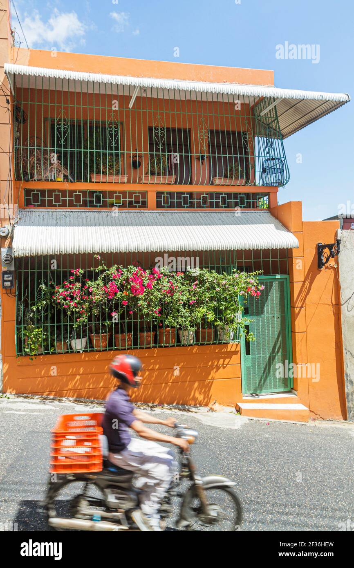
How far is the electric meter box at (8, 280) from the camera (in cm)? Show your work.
Opposite edges: (7, 270), (7, 289)
Actual size ≈ 33.7 cm
Size in the image = 289 - 270 = 19 px
Focal length ≈ 400 px
Distance = focal length · actual size / size in the image = 400 · 33.7 / 19 = 709.5 cm
